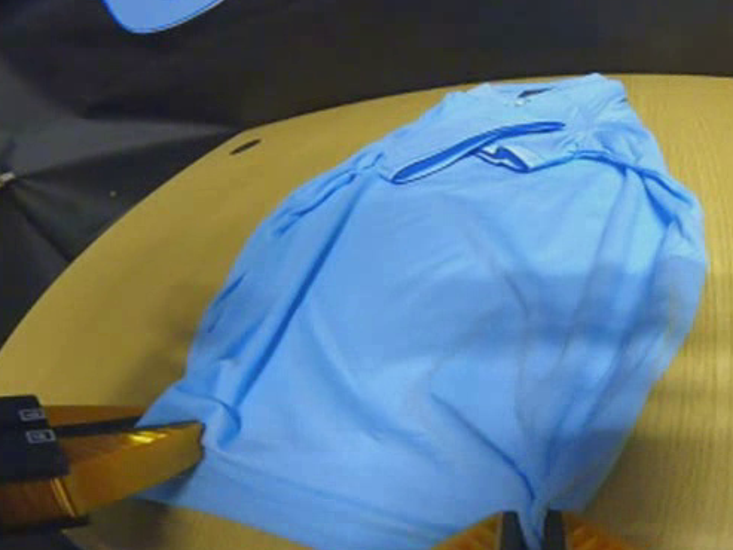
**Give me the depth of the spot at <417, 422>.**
0.185 m

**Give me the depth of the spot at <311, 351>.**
0.252 m

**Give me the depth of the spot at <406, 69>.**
0.642 m

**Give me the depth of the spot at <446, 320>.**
0.228 m

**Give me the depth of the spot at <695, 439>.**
0.124 m

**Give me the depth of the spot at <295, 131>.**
0.713 m

